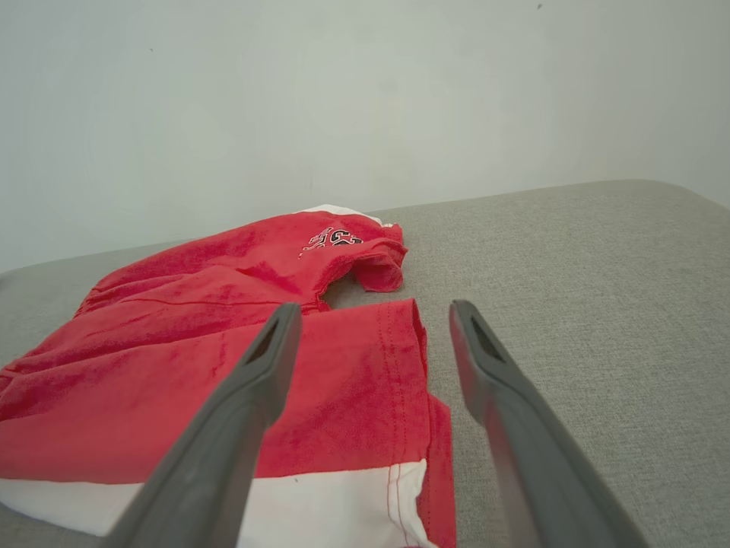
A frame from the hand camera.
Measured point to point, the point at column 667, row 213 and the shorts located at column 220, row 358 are 41.7cm apart.
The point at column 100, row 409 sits 22.4cm from the camera.
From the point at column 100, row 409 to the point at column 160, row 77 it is 56.9cm.
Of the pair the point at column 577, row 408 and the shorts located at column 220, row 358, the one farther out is the shorts located at column 220, row 358.
